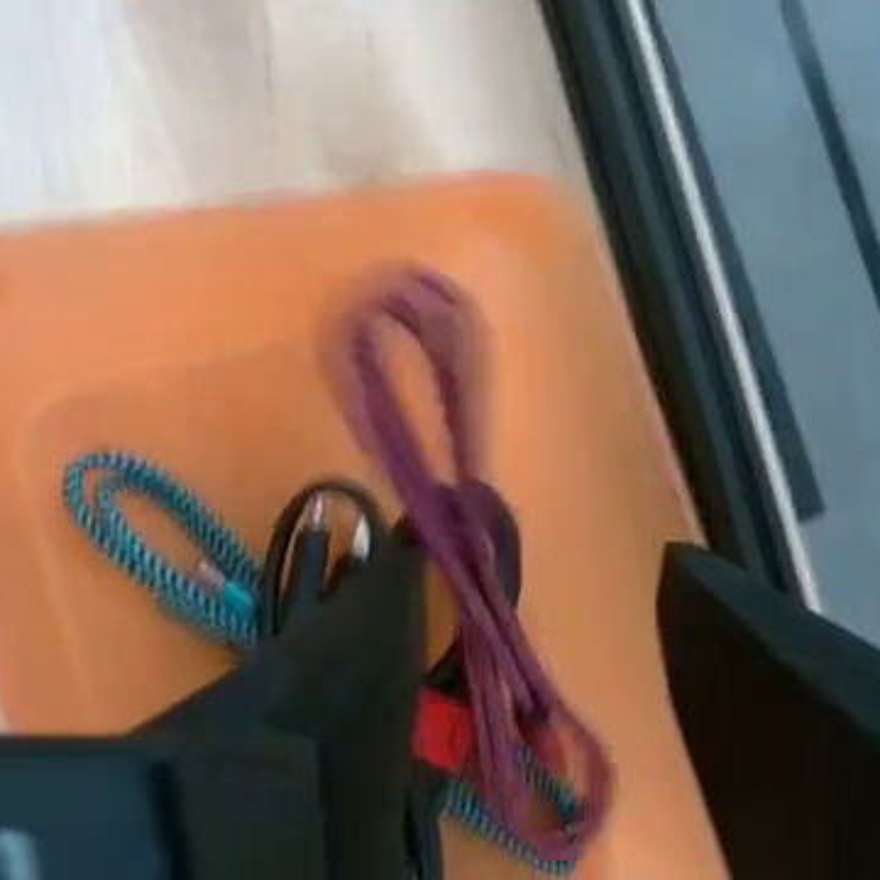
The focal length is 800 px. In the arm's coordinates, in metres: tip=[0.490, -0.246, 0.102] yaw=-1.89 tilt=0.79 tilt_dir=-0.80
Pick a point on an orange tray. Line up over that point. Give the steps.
Orange tray: at (121, 331)
Going straight down, the gripper lands at: (353, 626)
Offset right in the picture ≈ -0.058 m
Offset up in the picture ≈ 0.062 m
Picture right, in the arm's axes = (cos(yaw), sin(yaw)) = (cos(-1.89), sin(-1.89)) = (-0.314, -0.949)
Picture up, in the arm's axes = (-sin(yaw), cos(yaw)) = (0.949, -0.314)
Move = offset right * picture right + offset up * picture up = -0.058 * (-0.314, -0.949) + 0.062 * (0.949, -0.314) = (0.077, 0.036) m
Goal = tip + move = (0.490, -0.246) + (0.077, 0.036) = (0.567, -0.210) m
Length of the move = sqrt(0.077^2 + 0.036^2) = 0.085 m
Lined up before moving (within 0.02 m)? 0.085 >= 0.02, so no
